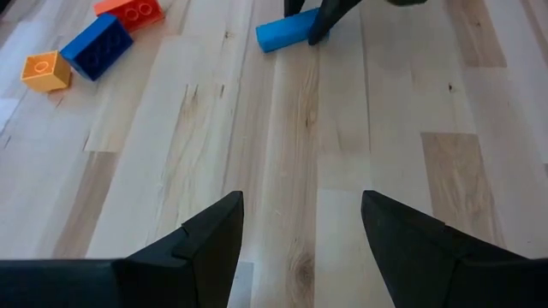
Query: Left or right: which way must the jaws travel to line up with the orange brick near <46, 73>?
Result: In the photo, the orange brick near <46, 73> is found to the left of the gripper.
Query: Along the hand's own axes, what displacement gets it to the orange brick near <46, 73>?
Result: In the tool frame, the offset from the fingertips to the orange brick near <46, 73> is 23.6 cm to the left, 4.1 cm up and 18.3 cm forward.
